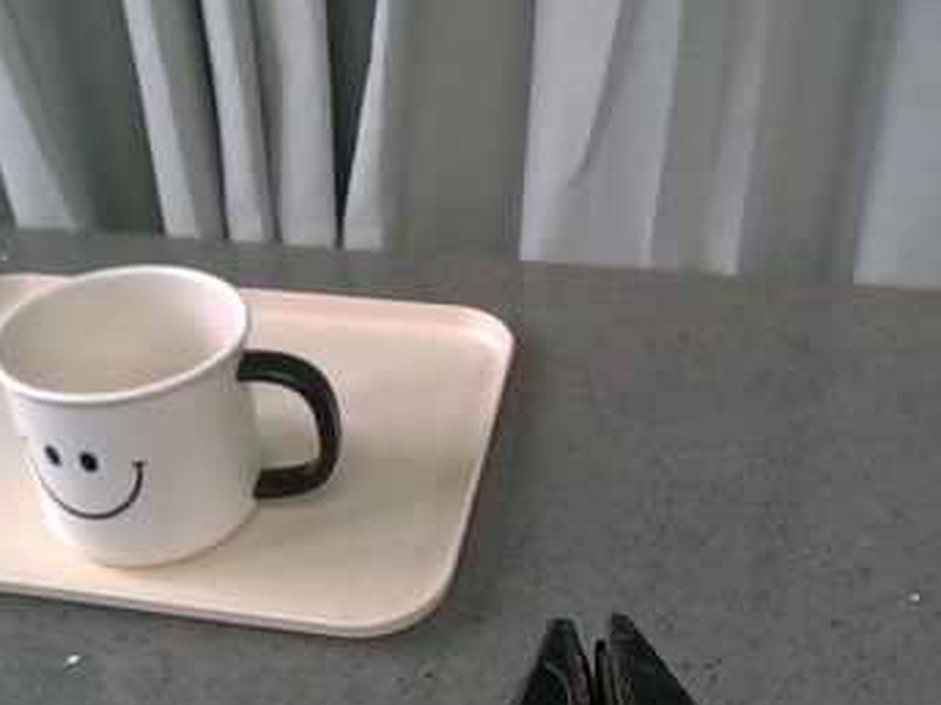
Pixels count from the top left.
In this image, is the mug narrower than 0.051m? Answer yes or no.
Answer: no
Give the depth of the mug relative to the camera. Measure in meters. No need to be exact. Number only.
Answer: 0.46
